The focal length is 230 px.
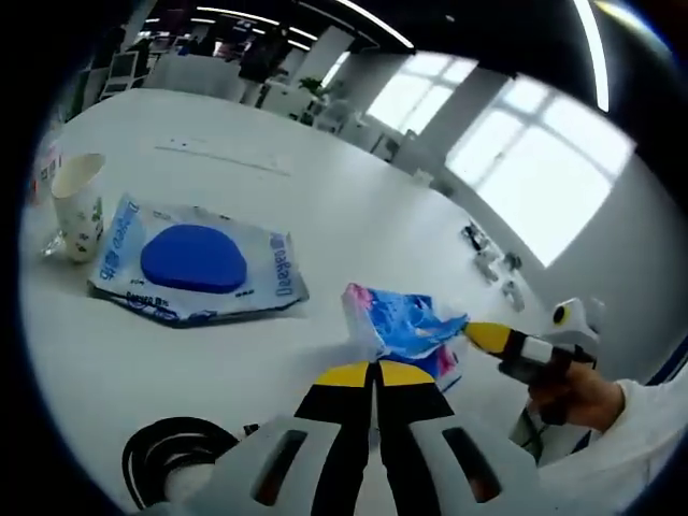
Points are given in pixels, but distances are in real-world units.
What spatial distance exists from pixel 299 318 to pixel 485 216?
239.0 cm

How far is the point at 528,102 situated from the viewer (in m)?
1.607

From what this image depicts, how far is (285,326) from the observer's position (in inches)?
7.67

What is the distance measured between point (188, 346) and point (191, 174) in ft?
0.861

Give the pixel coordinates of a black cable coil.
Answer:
(172, 457)

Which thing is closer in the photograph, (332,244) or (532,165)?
(332,244)

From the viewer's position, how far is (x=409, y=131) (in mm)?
1196

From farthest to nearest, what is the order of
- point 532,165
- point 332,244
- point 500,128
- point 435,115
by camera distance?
point 435,115, point 500,128, point 532,165, point 332,244

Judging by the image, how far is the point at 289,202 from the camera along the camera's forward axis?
34.3 cm

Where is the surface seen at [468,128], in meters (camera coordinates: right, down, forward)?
(1.230, -1.653, 2.218)

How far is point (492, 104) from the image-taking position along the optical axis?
1.938 meters

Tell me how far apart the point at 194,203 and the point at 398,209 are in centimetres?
52.0

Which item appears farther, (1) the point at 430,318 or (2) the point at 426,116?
(2) the point at 426,116

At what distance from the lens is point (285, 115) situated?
238.3cm

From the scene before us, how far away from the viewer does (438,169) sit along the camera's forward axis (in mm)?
1447

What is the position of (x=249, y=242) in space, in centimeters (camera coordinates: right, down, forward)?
(-12.6, -2.4, 22.3)

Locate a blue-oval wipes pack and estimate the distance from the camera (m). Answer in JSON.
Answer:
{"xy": [194, 263], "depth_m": 0.161}

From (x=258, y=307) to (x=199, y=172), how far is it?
257 mm

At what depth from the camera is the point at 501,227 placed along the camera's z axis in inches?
78.78

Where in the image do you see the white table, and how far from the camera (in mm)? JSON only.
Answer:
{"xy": [323, 204], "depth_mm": 397}

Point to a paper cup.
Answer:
[77, 204]

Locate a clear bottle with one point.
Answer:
[43, 172]
